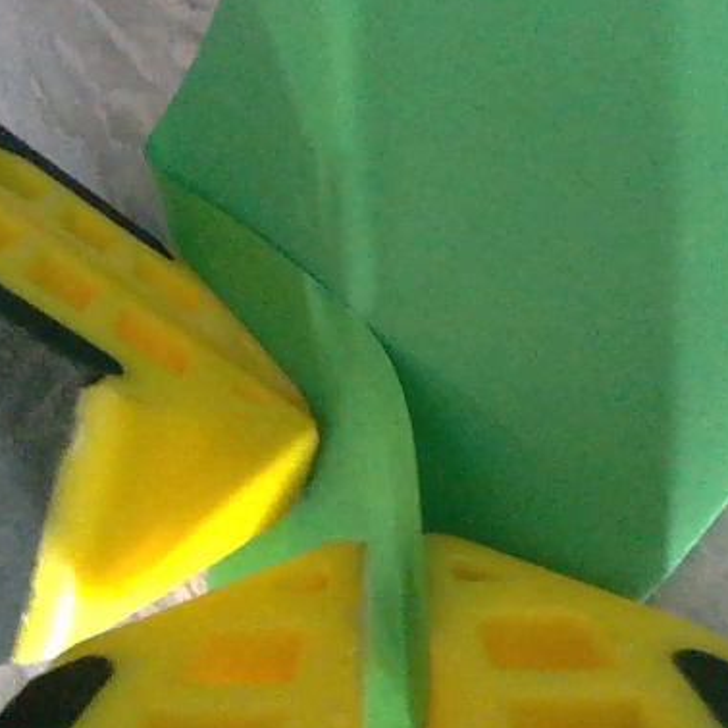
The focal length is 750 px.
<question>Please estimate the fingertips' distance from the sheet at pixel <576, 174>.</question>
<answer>About 53 mm</answer>
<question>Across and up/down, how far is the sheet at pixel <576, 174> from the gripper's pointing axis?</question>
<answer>Right 20 mm; up 48 mm</answer>
